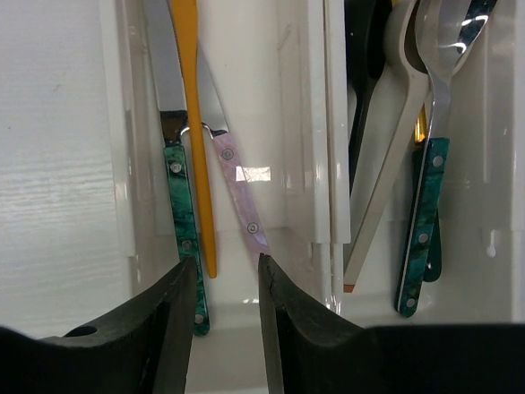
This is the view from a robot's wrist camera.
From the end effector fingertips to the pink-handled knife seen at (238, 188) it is 7.2 cm.
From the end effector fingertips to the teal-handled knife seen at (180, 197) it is 7.1 cm.
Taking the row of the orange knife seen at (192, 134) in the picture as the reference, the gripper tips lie below it.
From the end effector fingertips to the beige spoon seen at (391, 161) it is 11.3 cm.
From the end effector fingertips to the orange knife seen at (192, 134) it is 8.8 cm.
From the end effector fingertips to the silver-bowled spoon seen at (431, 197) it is 12.7 cm.
